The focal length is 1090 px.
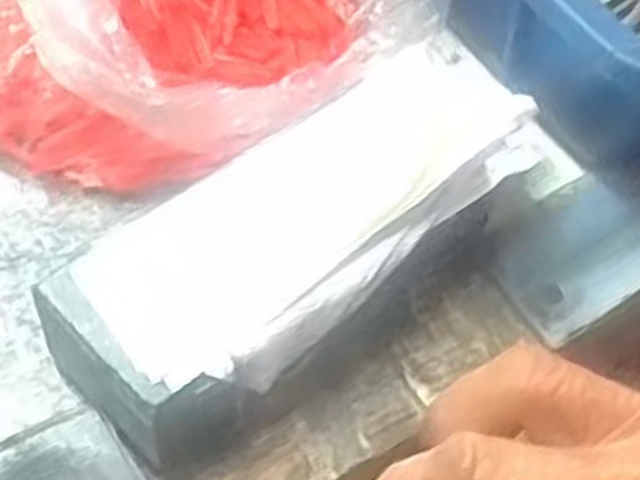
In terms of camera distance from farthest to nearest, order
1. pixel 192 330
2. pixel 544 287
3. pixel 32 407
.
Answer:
pixel 544 287, pixel 32 407, pixel 192 330

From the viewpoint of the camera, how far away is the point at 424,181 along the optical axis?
1.151ft

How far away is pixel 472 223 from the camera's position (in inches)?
15.87

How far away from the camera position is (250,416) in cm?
35.3

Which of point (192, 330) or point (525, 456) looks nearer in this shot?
point (525, 456)

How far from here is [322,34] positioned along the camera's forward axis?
440mm

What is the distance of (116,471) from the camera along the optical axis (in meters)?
0.333

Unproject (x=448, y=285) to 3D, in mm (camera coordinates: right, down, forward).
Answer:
(47, 16, 392)

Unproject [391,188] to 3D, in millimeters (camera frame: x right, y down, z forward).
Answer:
(23, -17, 348)

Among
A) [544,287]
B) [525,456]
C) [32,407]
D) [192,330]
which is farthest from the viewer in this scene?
[544,287]

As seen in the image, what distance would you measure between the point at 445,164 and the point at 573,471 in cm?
15.7

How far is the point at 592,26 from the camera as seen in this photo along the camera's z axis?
0.366 metres

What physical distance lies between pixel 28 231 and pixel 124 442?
99 mm

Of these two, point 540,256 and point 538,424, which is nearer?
point 538,424

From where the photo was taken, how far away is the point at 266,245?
13.37 inches

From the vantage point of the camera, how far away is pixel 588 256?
394 millimetres

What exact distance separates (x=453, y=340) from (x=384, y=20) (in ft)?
0.431

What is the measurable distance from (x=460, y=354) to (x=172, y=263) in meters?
0.106

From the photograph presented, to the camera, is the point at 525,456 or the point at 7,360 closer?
the point at 525,456

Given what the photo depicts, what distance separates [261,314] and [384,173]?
64 mm

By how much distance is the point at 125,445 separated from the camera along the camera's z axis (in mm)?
338

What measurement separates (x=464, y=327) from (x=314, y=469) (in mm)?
76

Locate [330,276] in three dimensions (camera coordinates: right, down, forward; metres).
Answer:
(0.003, 0.011, 0.333)
